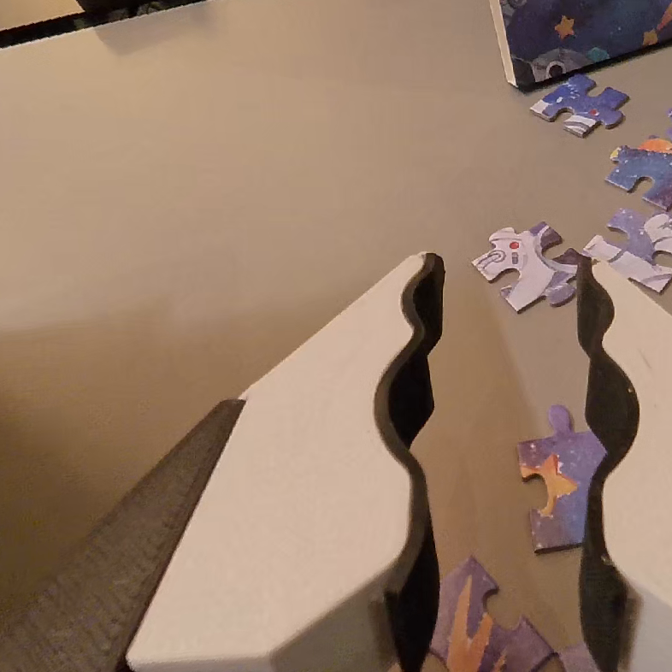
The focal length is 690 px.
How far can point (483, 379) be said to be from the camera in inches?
8.03

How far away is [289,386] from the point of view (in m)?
0.102

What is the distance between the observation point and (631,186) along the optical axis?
0.755ft

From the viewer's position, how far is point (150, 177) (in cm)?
30.4

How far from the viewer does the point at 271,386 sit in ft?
0.337

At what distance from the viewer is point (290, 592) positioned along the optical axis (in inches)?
2.87

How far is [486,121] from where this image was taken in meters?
0.273

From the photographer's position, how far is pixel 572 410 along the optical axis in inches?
7.42
